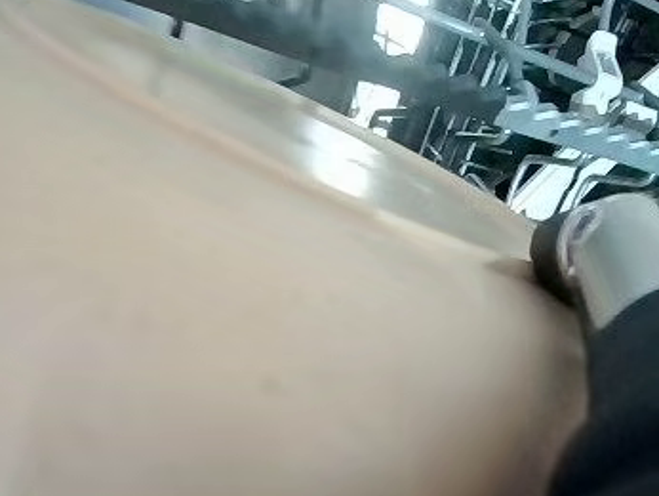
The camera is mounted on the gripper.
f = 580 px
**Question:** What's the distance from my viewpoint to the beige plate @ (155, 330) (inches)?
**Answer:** around 3.0 in

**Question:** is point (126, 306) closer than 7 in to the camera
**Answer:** yes

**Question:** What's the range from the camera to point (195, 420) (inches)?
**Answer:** around 2.8 in

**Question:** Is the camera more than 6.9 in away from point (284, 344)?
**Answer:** no

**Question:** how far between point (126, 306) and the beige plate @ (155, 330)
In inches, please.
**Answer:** around 0.2 in

